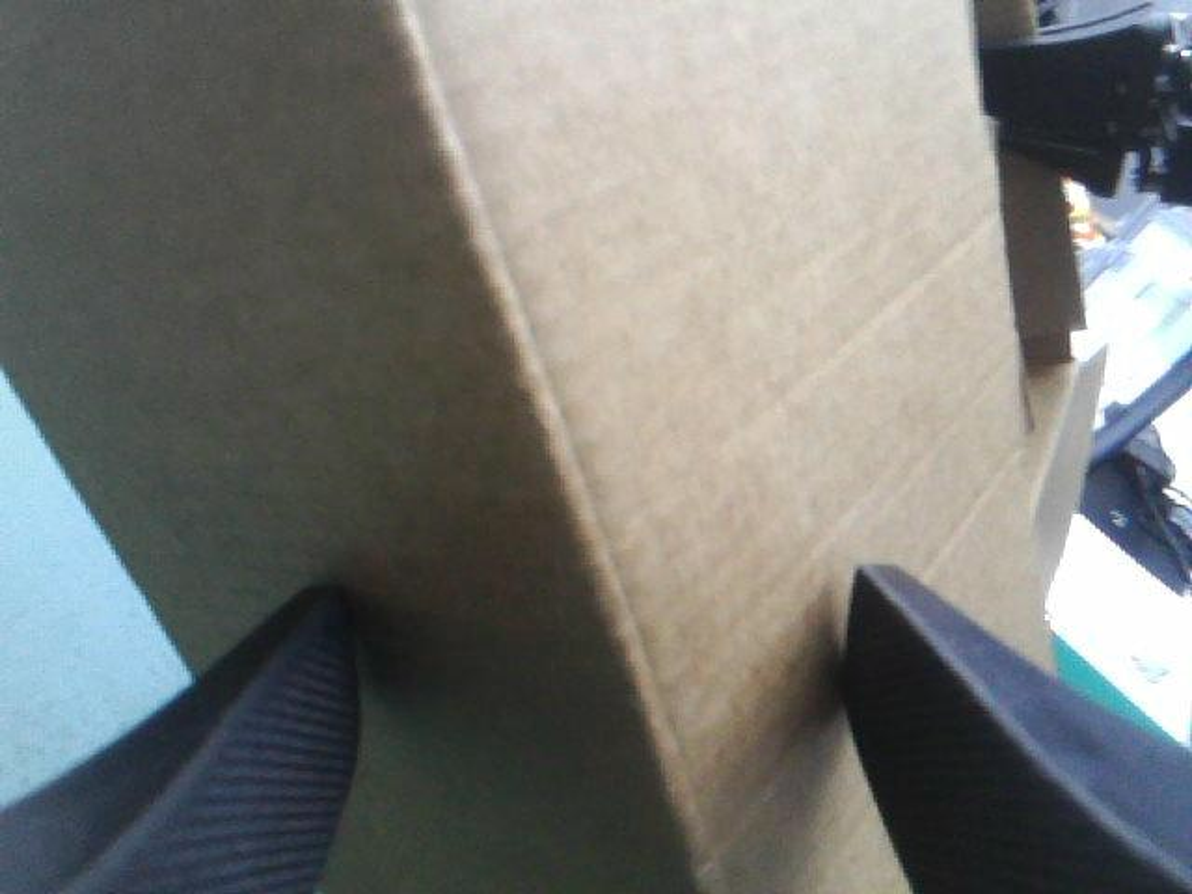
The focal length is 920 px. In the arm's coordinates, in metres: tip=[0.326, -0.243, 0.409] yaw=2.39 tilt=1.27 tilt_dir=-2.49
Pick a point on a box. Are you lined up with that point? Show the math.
Box: at (654, 371)
Spot straight below the gripper: (600, 642)
Gap right in the image: about -0.015 m, ignoring height (the point only appears right of the landing spot because of the viewpoint)
Gap up in the image: about 0.005 m
Image right, in the arm's axes = (cos(yaw), sin(yaw)) = (cos(2.39), sin(2.39)) = (-0.731, 0.683)
Image up, in the arm's axes = (-sin(yaw), cos(yaw)) = (-0.683, -0.731)
Move = gap right * image right + gap up * image up = -0.015 * (-0.731, 0.683) + 0.005 * (-0.683, -0.731) = (0.008, -0.014) m
New position = tip + move = (0.326, -0.243) + (0.008, -0.014) = (0.334, -0.257) m
Distance to move = sqrt(0.008^2 + (-0.014)^2) = 0.016 m
Lined up (within 0.02 m)? 0.016 < 0.02, so yes
